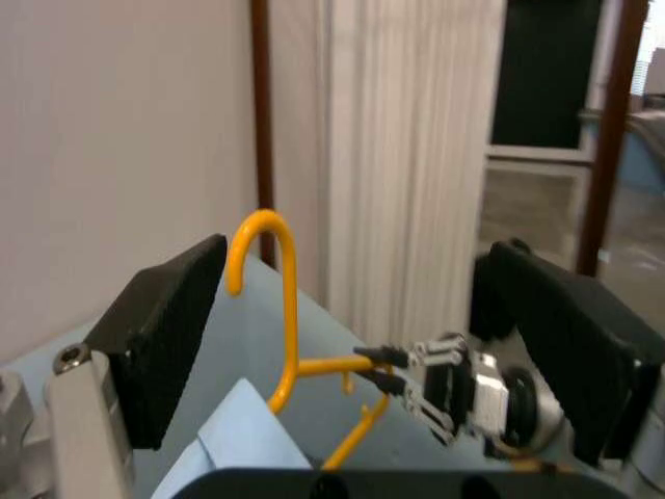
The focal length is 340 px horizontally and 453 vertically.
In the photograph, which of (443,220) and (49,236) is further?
(443,220)

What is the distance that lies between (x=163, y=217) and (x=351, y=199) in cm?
70.0

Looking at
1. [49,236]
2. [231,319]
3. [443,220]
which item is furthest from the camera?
[443,220]

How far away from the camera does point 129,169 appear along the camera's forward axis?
623 millimetres

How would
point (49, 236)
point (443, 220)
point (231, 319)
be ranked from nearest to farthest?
point (49, 236)
point (231, 319)
point (443, 220)

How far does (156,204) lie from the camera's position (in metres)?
0.68

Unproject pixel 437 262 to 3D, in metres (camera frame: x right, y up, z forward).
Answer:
(0.385, -0.026, 1.187)

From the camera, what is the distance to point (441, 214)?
1161 millimetres

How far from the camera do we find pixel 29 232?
0.49 m

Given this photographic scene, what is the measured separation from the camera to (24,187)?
0.48 metres

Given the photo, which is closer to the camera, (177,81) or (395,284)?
(177,81)

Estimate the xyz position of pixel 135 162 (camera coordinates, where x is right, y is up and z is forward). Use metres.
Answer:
(-0.365, 0.127, 0.632)

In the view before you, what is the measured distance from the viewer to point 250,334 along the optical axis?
0.80 meters

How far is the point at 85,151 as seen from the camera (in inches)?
21.69

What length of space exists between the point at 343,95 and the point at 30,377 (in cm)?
98.6

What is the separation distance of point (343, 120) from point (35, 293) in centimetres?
91.7

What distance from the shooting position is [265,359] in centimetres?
80.4

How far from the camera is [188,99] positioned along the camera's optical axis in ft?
2.39

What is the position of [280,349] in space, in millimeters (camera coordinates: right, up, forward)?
(-114, -171, 790)

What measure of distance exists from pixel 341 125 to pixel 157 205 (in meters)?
0.68

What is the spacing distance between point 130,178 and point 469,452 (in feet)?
2.33

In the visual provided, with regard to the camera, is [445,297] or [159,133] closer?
[159,133]

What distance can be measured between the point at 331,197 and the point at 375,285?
29.5cm
